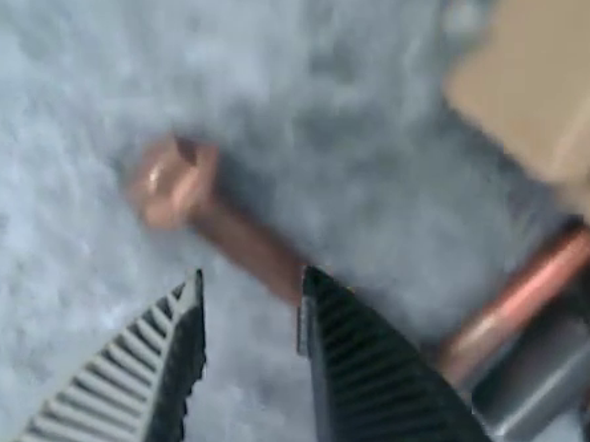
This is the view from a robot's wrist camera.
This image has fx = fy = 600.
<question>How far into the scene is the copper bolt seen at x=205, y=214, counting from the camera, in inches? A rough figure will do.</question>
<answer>I'd say 5 in.</answer>
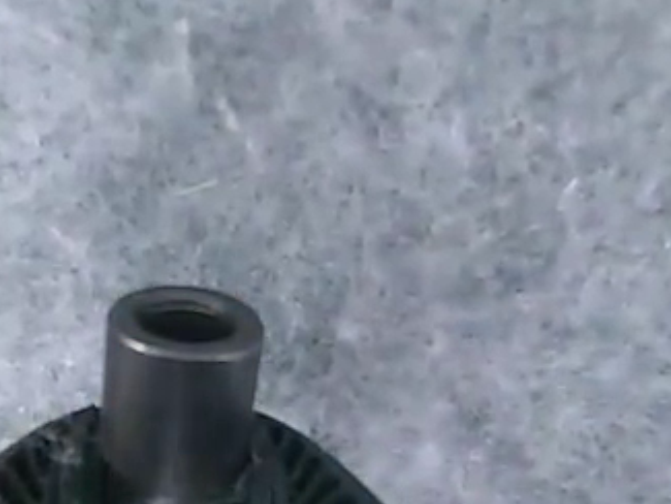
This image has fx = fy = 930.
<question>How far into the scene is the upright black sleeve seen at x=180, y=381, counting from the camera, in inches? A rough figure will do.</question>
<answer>I'd say 4 in.</answer>
